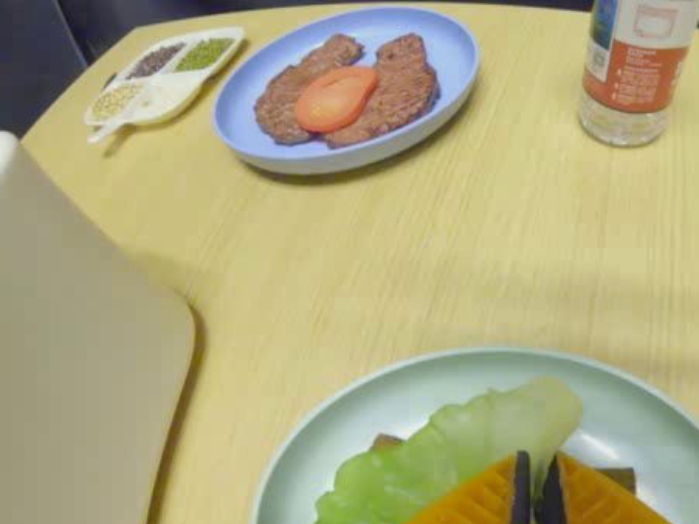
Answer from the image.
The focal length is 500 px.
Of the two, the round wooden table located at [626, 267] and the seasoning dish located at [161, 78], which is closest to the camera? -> round wooden table
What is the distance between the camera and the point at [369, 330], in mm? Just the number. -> 251
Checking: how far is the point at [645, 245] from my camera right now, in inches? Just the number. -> 9.3
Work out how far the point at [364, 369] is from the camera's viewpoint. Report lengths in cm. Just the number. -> 23.8
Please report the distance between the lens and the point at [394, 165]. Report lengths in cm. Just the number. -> 32.2
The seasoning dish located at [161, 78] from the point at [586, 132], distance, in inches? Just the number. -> 15.6
